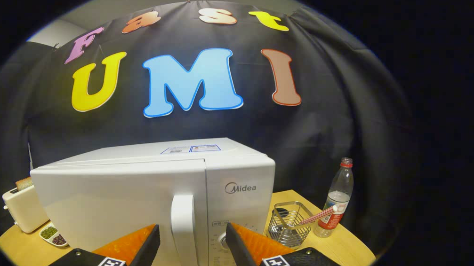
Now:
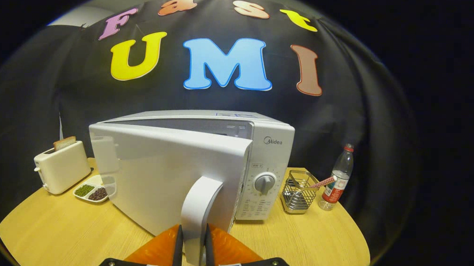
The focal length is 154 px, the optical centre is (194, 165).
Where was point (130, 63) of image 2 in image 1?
[89, 91]
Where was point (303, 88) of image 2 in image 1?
[280, 98]
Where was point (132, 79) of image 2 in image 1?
[92, 110]
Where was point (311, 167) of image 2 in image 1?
[301, 187]
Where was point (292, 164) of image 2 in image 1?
[278, 188]
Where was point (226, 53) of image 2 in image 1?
[188, 69]
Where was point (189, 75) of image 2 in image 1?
[149, 100]
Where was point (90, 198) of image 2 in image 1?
[54, 241]
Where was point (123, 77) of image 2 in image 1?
[83, 108]
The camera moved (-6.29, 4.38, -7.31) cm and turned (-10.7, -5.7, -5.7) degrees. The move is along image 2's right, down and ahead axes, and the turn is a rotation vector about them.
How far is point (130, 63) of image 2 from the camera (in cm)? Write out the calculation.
In image 1: (89, 91)
Lens distortion: too large to triangulate
Depth by eye ≈ 50.6 cm
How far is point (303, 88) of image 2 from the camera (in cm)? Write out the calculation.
In image 1: (280, 98)
Lens distortion: too large to triangulate
Depth by eye ≈ 41.6 cm
